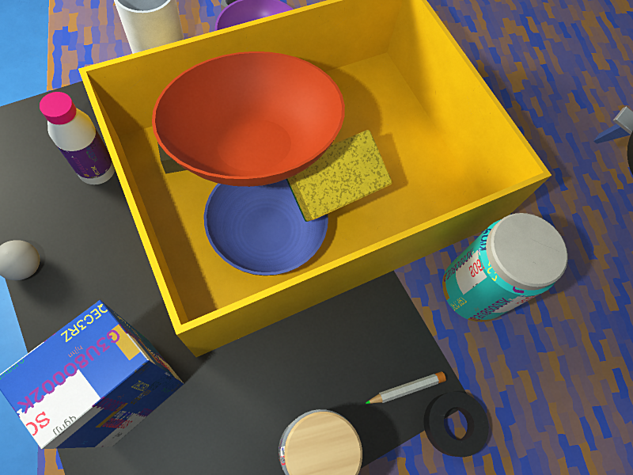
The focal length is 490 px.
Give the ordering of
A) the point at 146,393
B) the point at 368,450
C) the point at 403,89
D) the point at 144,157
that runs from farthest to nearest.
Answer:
1. the point at 403,89
2. the point at 144,157
3. the point at 368,450
4. the point at 146,393

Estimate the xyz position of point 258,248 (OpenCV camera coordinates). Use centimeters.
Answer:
(-6.7, 1.2, 56.2)

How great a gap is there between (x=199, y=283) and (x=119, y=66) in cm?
24.6

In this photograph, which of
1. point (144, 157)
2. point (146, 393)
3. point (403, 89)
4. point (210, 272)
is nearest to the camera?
point (146, 393)

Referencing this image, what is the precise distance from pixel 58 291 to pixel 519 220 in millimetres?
484

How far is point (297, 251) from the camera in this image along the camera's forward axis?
0.558 metres

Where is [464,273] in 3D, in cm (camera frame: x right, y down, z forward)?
(15.3, 3.7, 50.2)

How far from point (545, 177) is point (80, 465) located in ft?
1.780

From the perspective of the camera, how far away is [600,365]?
55.3 cm

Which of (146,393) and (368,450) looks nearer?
(146,393)

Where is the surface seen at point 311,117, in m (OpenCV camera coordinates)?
(-0.006, -0.129, 0.523)

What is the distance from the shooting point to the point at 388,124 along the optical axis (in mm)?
651

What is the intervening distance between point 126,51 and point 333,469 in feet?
1.927

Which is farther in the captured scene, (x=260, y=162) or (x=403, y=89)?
(x=403, y=89)

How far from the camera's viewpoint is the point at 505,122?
1.731 feet

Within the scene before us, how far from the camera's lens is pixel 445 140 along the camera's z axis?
0.647 metres

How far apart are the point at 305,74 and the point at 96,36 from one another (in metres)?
0.339

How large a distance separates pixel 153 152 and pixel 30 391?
338 mm

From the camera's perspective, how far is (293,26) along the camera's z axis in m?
0.573

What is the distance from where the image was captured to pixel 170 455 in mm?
478

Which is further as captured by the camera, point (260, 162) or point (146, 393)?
point (260, 162)

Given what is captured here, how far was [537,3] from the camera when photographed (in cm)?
77.2

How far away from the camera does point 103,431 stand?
0.411 metres
